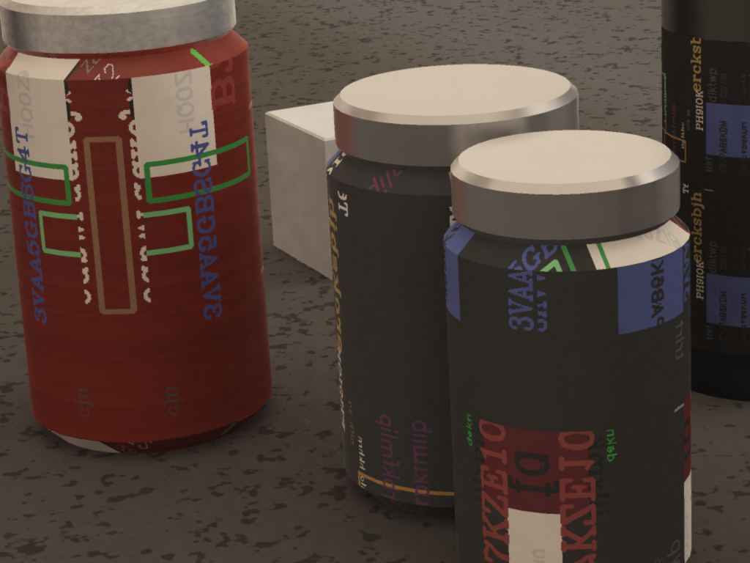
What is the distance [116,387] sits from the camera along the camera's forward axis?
2.034 ft

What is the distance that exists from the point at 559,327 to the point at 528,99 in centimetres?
8.4

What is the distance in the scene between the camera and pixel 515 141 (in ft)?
1.72

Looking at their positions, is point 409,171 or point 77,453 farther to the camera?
point 77,453

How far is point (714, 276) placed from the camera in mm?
640

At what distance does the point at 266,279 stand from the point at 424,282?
248 mm

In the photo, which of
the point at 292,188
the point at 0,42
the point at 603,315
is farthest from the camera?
the point at 0,42

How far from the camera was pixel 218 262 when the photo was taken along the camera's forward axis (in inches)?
24.38

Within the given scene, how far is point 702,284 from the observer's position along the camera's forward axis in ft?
2.11

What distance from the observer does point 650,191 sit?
49.1 centimetres

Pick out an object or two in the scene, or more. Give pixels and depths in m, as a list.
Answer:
- jar [569, 350]: 0.493 m

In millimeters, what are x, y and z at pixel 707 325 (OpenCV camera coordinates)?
(103, 14, 647)

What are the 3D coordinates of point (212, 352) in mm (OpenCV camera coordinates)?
(-49, 21, 624)

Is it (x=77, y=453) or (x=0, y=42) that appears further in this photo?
(x=0, y=42)

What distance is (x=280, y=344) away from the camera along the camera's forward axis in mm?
720

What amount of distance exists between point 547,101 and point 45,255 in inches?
6.40

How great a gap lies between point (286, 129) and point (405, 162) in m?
0.26

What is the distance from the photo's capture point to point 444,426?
1.840 feet
